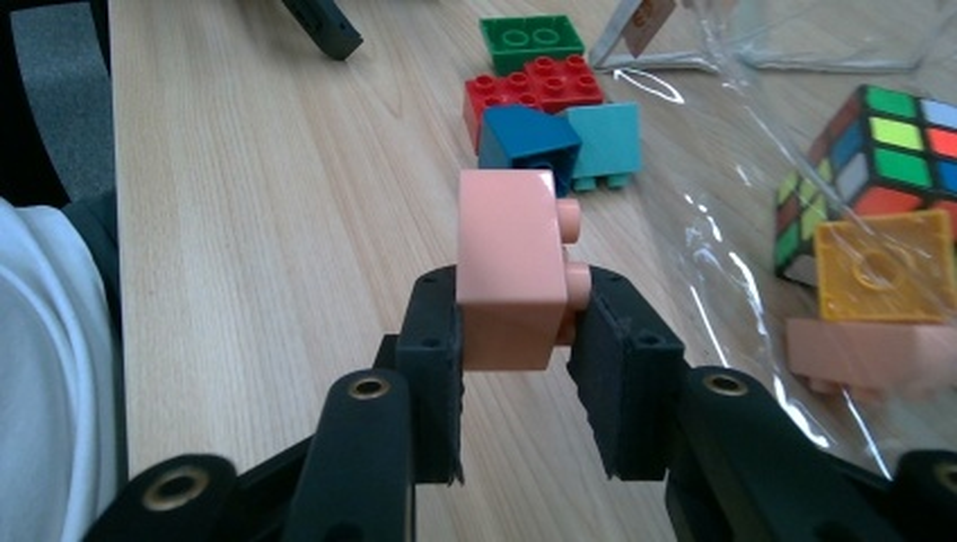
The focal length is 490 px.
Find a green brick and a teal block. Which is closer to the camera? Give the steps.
Green brick: pixel (522, 39), depth ~ 24.7 cm
Teal block: pixel (603, 123), depth ~ 20.5 cm
Compare the depths: 20.5 < 24.7
Closer: teal block
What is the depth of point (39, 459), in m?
0.165
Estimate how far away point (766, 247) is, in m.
0.208
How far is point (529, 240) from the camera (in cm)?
8.9
